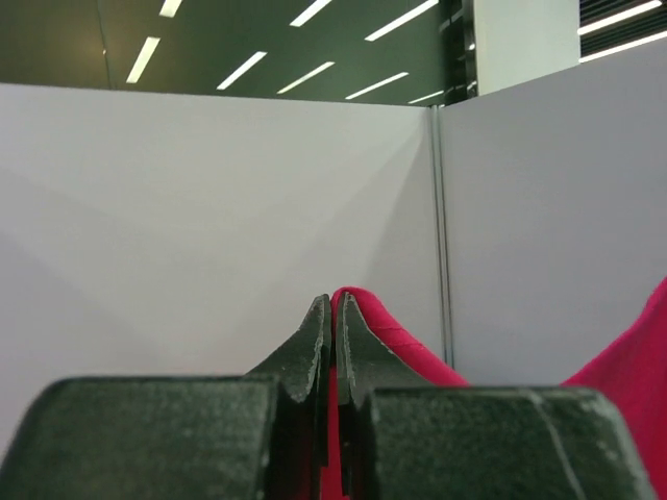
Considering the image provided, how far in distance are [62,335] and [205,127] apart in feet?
1.60

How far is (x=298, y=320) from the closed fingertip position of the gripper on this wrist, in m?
0.87

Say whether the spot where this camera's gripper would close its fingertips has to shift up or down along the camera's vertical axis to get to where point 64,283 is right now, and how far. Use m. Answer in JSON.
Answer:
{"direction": "down", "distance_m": 0.040}

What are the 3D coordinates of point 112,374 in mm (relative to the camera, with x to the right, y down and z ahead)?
(-439, 238, 783)

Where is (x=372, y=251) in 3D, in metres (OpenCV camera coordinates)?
(0.092, -0.001, 1.121)

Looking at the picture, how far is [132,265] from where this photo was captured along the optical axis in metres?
0.80

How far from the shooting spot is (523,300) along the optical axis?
106.2cm

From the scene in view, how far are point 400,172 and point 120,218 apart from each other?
2.387 ft

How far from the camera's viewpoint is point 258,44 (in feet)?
6.00

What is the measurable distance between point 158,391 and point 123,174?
862mm

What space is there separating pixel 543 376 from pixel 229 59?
5.510 feet

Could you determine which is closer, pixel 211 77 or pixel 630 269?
pixel 630 269

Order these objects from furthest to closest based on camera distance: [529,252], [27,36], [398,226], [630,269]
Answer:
[27,36] → [398,226] → [529,252] → [630,269]

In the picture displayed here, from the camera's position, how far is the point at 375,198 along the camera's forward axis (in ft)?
3.67

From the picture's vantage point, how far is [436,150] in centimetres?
122.5

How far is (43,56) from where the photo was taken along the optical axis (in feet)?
4.29

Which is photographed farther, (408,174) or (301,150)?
(408,174)

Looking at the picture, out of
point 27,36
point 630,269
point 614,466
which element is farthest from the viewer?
point 27,36

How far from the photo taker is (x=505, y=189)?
1063mm

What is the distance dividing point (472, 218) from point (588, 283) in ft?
1.13

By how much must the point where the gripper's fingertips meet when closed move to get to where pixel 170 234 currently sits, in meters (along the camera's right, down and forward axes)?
(-0.343, -0.053, 0.682)

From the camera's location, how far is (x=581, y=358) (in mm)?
958

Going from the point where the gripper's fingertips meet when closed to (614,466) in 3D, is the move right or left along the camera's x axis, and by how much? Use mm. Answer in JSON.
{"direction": "right", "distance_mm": 22}

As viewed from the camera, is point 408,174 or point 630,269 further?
point 408,174

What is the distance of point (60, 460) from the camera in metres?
0.03

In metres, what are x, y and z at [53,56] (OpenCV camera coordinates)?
(-0.936, -0.640, 1.324)

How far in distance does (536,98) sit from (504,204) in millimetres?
266
